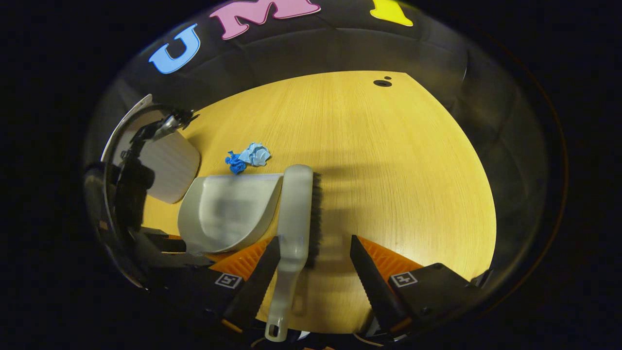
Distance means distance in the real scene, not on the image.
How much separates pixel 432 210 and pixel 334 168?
0.17m

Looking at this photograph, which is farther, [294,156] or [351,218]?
[294,156]

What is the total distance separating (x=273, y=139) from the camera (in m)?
0.30

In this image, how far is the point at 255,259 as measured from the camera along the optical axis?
0.10 meters

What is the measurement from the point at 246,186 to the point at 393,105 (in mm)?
368

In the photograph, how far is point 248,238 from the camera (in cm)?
17.2

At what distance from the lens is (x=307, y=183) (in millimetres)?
184

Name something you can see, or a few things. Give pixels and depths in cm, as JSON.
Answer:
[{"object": "dustpan", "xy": [228, 209], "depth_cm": 23.7}, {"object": "broom", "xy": [296, 214], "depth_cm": 16.7}]

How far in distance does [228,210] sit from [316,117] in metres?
0.27

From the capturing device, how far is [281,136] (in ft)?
0.99

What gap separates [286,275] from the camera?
0.438 ft

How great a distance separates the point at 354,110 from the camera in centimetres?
29.7

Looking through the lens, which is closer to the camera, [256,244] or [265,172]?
[256,244]

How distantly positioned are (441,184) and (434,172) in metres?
0.03

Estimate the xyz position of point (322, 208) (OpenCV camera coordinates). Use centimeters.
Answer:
(1.5, 4.6, 21.0)

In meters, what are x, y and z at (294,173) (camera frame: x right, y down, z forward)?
(-0.022, -0.008, 0.191)

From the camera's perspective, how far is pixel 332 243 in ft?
0.59

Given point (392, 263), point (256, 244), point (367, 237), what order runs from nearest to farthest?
point (392, 263)
point (256, 244)
point (367, 237)
